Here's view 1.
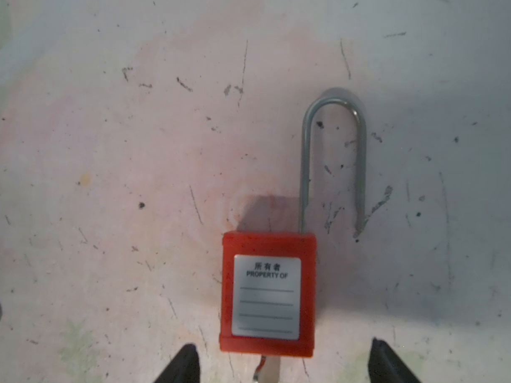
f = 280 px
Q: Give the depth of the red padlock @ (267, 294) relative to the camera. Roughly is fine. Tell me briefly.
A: 113 mm.
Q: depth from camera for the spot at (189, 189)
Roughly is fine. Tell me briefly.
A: Maybe 142 mm.
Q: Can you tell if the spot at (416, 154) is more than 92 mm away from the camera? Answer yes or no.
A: yes
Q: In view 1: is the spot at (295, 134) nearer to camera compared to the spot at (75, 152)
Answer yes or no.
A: yes
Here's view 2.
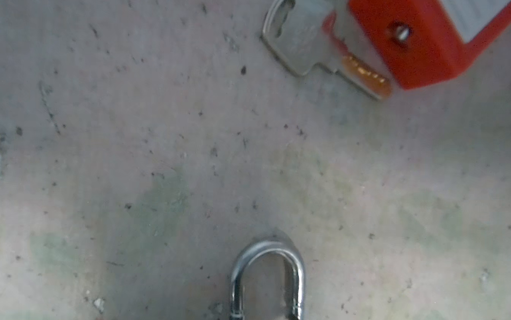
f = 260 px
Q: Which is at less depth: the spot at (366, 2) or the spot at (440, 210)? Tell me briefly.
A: The spot at (366, 2) is nearer the lens.
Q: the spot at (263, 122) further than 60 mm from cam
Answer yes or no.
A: yes
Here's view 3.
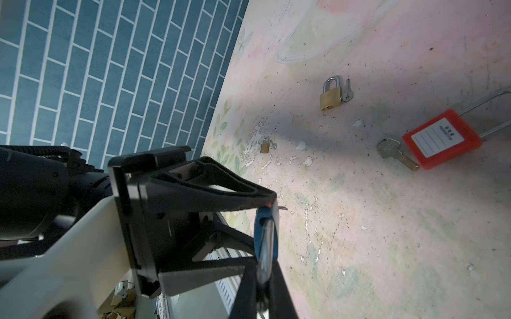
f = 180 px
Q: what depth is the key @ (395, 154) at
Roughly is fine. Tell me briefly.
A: Roughly 221 mm.
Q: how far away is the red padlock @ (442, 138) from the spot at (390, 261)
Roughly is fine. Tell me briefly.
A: My estimate is 134 mm.
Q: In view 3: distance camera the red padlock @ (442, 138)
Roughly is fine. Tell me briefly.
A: Around 178 mm.
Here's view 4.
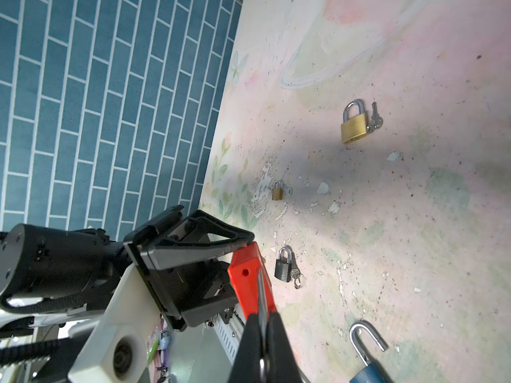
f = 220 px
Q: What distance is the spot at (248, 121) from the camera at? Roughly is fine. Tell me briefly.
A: Looks like 543 mm.
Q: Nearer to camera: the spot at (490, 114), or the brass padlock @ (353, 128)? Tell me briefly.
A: The closer one is the spot at (490, 114).
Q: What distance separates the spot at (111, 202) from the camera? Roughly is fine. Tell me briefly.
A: 663 mm, roughly.
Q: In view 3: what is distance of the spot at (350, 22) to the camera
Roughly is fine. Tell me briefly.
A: Depth: 306 mm.
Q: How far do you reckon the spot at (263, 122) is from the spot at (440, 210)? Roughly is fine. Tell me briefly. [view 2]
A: Straight line: 84 mm.
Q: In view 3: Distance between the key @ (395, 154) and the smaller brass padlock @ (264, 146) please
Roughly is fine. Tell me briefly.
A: Around 242 mm.
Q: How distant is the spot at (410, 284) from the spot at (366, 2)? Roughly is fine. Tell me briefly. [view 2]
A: approx 106 mm
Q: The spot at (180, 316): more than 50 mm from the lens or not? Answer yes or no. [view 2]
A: yes
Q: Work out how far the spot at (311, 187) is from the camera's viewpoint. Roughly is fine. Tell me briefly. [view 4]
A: 345 mm.
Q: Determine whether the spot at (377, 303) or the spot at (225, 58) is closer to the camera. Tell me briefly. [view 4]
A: The spot at (377, 303) is nearer.
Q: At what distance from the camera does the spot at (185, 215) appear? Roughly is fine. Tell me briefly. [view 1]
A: Depth: 142 mm.
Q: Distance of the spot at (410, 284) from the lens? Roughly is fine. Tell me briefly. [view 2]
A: 123 mm from the camera.
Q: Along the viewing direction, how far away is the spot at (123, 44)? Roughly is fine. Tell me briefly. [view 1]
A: I'd say 151 mm.
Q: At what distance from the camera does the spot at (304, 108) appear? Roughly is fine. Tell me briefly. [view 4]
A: Depth: 384 mm.
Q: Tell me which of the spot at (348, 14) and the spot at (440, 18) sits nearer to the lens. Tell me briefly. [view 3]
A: It looks like the spot at (440, 18) is nearer.
